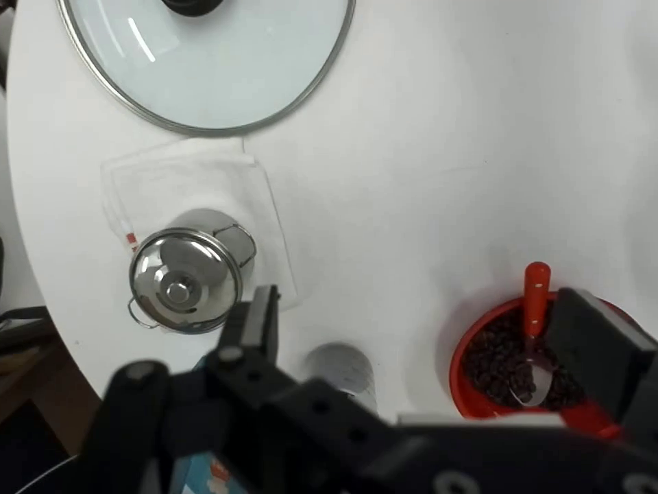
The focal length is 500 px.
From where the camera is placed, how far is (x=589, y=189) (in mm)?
429

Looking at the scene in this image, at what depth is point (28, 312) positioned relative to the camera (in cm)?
76.0

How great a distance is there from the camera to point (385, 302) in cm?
49.2

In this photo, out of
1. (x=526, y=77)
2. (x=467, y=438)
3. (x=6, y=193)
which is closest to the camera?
(x=467, y=438)

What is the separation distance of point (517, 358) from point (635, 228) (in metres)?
0.150

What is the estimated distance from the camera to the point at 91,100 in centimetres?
45.4

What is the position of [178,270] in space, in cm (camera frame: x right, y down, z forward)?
(-12.0, 1.9, 39.9)

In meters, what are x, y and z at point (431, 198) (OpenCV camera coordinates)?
(0.091, -0.043, 0.449)

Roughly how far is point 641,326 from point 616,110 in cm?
20.1

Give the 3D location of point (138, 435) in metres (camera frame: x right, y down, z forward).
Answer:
(-0.034, 0.034, 0.089)

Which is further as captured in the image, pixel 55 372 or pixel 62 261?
pixel 55 372

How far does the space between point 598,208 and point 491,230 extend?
8.8 centimetres

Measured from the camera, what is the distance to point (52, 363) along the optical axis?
72.7 cm

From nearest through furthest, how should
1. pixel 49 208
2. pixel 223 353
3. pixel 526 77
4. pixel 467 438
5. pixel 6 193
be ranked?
1. pixel 467 438
2. pixel 223 353
3. pixel 526 77
4. pixel 49 208
5. pixel 6 193

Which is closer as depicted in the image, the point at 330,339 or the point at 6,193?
the point at 330,339

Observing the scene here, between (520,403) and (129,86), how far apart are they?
461 mm

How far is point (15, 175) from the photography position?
49.0 centimetres

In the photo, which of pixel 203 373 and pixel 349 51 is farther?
pixel 349 51

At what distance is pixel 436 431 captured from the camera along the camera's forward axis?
3.71 inches

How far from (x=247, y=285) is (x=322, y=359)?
105mm

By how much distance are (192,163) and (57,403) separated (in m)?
0.492

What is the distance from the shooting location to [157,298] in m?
0.410

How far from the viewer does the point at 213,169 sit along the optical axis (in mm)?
461
